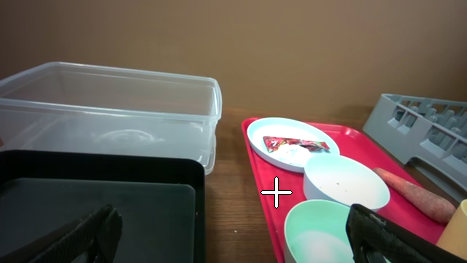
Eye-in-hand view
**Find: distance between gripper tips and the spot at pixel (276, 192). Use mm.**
Roughly 289 mm.

